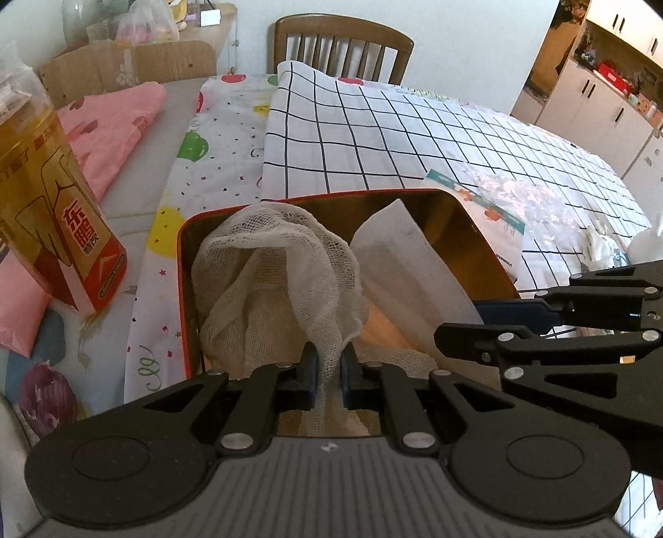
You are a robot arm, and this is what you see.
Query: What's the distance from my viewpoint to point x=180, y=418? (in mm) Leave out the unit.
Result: 62
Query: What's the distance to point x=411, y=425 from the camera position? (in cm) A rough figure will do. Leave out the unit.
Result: 6
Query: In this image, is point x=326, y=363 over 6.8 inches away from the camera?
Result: no
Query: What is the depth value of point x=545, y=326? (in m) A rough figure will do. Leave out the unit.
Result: 0.12
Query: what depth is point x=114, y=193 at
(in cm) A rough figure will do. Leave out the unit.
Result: 24
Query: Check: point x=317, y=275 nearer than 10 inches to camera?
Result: yes
